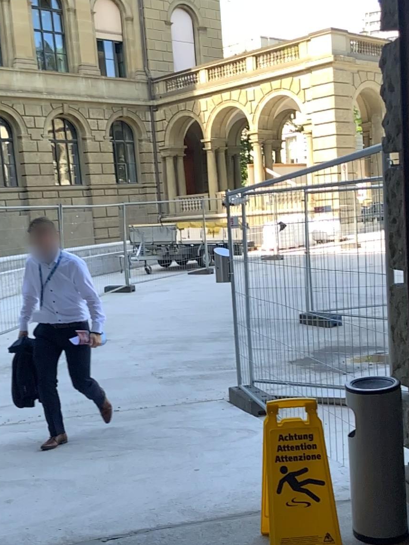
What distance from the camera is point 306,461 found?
2852 millimetres

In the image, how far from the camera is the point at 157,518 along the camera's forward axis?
341 cm

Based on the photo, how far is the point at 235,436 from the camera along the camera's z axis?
16.2 feet

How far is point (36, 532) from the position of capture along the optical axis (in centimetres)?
335

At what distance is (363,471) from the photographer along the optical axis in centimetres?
297
